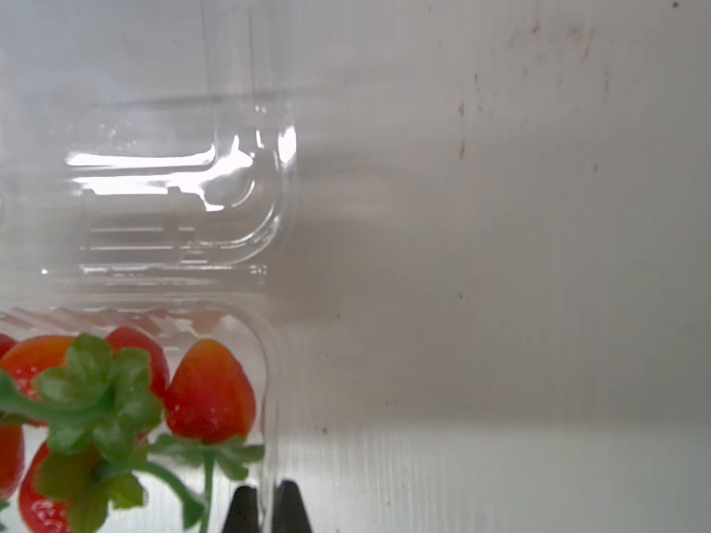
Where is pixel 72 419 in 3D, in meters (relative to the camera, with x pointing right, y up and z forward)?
(-0.070, -0.036, 0.097)

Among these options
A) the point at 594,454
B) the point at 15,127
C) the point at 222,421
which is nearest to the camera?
the point at 222,421

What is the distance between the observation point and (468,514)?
0.559 feet

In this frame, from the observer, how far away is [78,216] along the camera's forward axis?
0.474ft

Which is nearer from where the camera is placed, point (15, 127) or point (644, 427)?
point (15, 127)

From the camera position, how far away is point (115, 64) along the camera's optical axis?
148mm

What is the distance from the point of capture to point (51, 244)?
0.468 ft

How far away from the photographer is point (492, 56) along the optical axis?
0.566 ft

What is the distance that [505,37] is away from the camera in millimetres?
173

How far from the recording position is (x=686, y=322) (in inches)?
7.23

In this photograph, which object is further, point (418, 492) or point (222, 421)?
point (418, 492)

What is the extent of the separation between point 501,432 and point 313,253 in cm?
8.8

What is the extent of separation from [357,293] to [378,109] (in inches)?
2.44

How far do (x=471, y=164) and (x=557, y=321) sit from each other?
5.9cm

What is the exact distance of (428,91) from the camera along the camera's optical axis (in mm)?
168

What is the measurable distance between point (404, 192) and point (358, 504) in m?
0.10

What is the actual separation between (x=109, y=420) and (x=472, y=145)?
145 millimetres

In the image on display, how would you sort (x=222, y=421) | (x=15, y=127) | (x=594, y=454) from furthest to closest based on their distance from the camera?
(x=594, y=454) → (x=15, y=127) → (x=222, y=421)

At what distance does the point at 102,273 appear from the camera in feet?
0.48

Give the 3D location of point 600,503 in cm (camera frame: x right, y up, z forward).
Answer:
(8.1, -7.7, 17.8)

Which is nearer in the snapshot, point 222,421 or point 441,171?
point 222,421

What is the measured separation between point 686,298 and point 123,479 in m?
0.19

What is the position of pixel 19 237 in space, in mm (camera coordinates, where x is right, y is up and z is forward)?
(-124, 10, 141)
